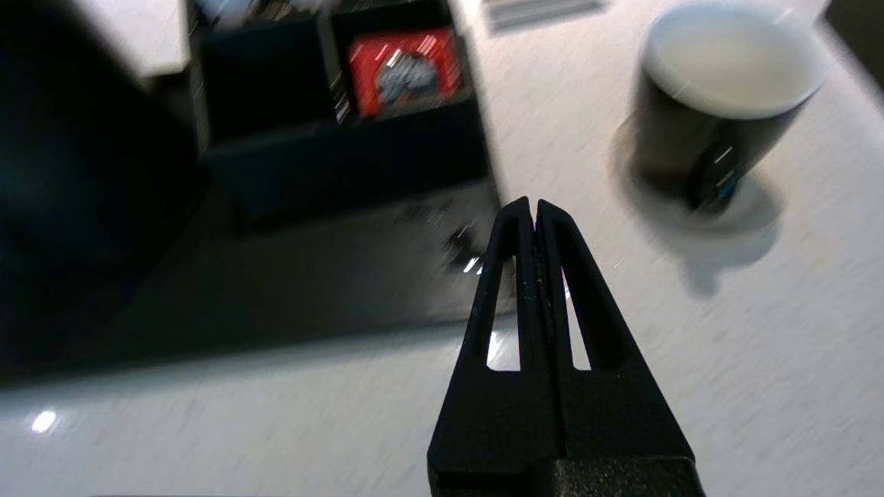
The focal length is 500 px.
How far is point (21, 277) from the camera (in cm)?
29.6
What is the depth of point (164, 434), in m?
0.256
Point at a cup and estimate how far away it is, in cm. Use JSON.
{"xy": [732, 73], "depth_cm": 27.8}
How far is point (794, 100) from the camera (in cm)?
24.1
